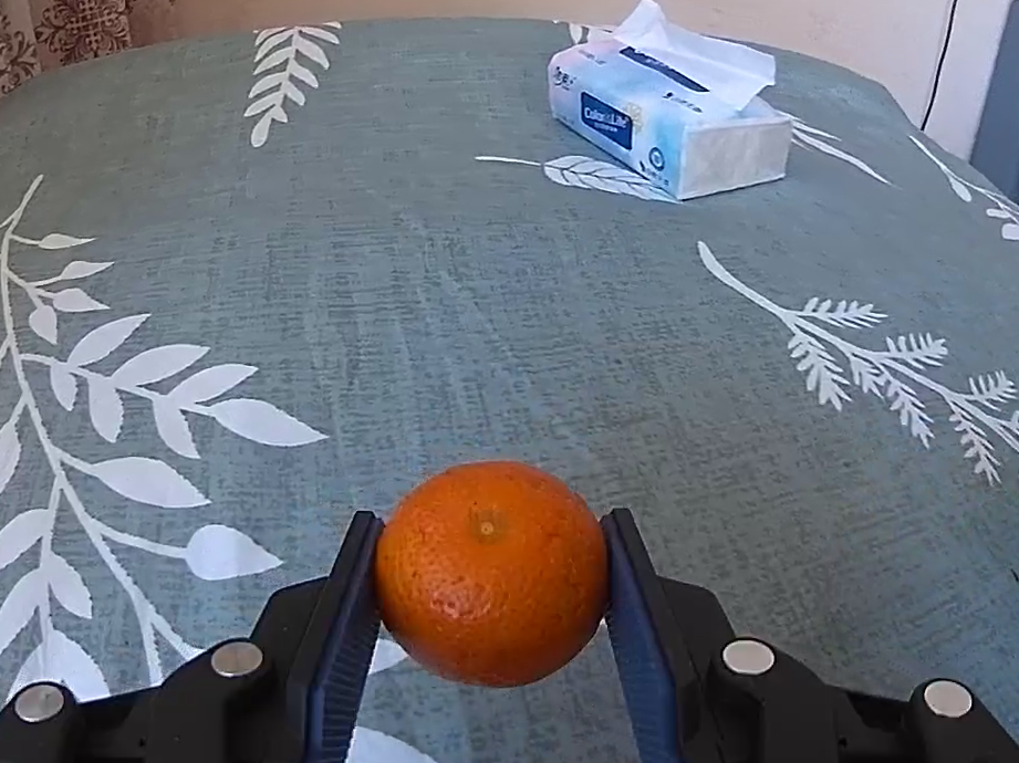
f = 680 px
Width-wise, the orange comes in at 3.7 centimetres.
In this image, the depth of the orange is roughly 9.6 centimetres.
